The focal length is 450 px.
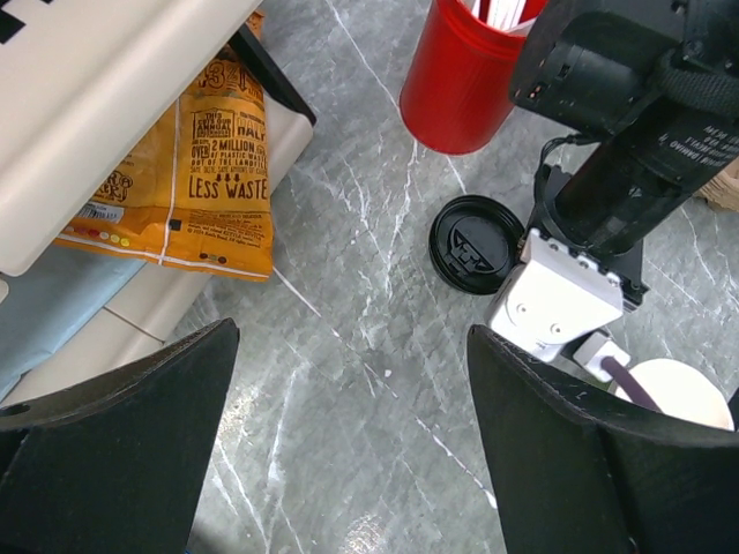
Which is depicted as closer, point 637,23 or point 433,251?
point 637,23

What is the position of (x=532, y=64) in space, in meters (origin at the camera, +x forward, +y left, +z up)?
(0.211, -0.078, 0.102)

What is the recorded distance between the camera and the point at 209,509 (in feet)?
1.127

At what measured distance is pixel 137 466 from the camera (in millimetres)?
87

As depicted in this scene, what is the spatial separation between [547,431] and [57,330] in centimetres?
35.0

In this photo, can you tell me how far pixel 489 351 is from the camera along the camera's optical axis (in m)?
0.123

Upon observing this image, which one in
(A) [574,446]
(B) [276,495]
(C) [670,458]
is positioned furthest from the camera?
(B) [276,495]

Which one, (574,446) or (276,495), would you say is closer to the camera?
(574,446)

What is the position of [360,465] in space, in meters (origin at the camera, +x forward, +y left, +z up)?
(0.368, 0.006, -0.152)

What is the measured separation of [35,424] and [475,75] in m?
0.363

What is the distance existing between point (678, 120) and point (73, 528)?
0.263 metres

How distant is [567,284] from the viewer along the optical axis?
0.228m

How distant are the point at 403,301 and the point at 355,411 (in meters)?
0.105

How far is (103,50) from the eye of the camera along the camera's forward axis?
17.6cm

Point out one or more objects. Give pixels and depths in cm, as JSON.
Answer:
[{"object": "orange snack bag", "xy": [213, 172], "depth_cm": 35.2}, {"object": "red cup", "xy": [462, 81], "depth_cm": 36.1}]

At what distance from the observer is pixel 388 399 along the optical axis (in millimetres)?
385

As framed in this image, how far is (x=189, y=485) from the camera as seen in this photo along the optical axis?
11.3 cm

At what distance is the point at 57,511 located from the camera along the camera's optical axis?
0.066 metres
